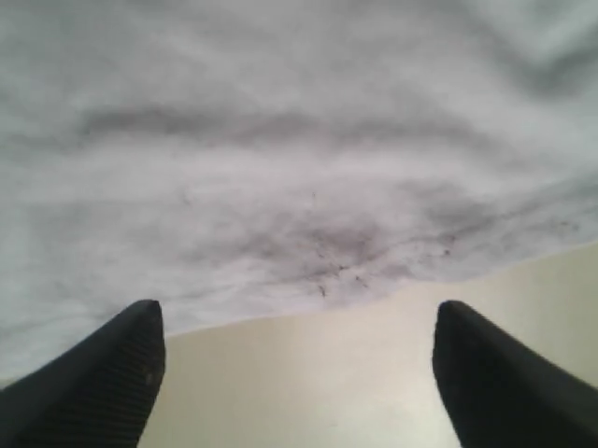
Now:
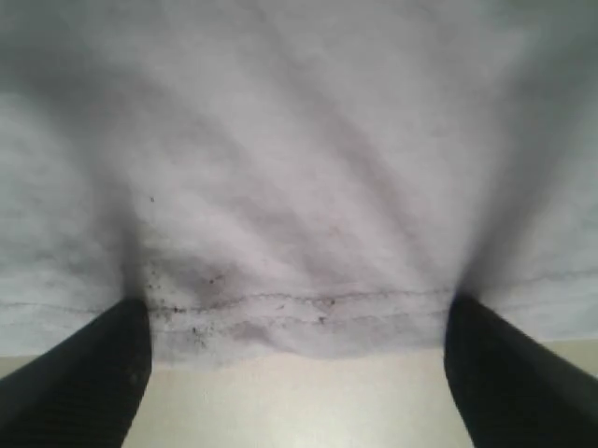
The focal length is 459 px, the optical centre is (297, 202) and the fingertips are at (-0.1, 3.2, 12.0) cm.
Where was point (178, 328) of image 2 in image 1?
[346, 280]
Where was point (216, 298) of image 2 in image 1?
[368, 252]
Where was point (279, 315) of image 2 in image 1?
[415, 255]
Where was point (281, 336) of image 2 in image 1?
[420, 269]
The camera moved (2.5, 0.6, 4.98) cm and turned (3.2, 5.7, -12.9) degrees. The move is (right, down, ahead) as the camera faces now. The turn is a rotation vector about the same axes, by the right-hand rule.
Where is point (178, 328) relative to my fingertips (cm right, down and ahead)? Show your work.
Match in image 1: (346, 280)
Lens distortion: small
With the camera's turn undone = (346, 280) rotated by (-3.2, -5.7, 12.9) degrees = (279, 310)
Disparity in x = 279 - 178 = 101 px
Pixels from centre = 279 - 297 = -18 px
Depth = (focal length * move right - pixels from centre * move ahead) / disparity = (459 * 2.5 - (-18) * 4.98) / 101 = (1147.5 - (-89.64)) / 101 = 1237.14 / 101 = 12.2 cm
Right of the camera = (x - centre x) * depth / focal length = (178 - 297) * 12.2 / 459 = -3.2 cm
Down from the camera = (y - centre y) * depth / focal length = (328 - 202) * 12.2 / 459 = 3.3 cm
From the fingertips = (right, down, depth) - fingertips = (-3.2, 3.3, 12.2) - (-0.1, 3.2, 12.0) = (-3.1, 0.1, 0.2) cm
If I closed now, would that point be between the fingertips? maybe
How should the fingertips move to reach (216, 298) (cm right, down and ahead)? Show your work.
Match in image 1: (368, 252)
Lens distortion: small
With the camera's turn undone = (368, 252) rotated by (-3.2, -5.7, 12.9) degrees = (307, 287)
Disparity in x = 307 - 216 = 91 px
Pixels from centre = 307 - 297 = 10 px
Depth = (focal length * move right - pixels from centre * move ahead) / disparity = (459 * 2.5 - 10 * 4.98) / 91 = (1147.5 - 49.8) / 91 = 1097.7 / 91 = 12.1 cm
Right of the camera = (x - centre x) * depth / focal length = (216 - 297) * 12.1 / 459 = -2.1 cm
Down from the camera = (y - centre y) * depth / focal length = (298 - 202) * 12.1 / 459 = 2.5 cm
From the fingertips = (right, down, depth) - fingertips = (-2.1, 2.5, 12.1) - (-0.1, 3.2, 12.0) = (-2.0, -0.7, 0.1) cm
If I closed now, would that point be between the fingertips? maybe
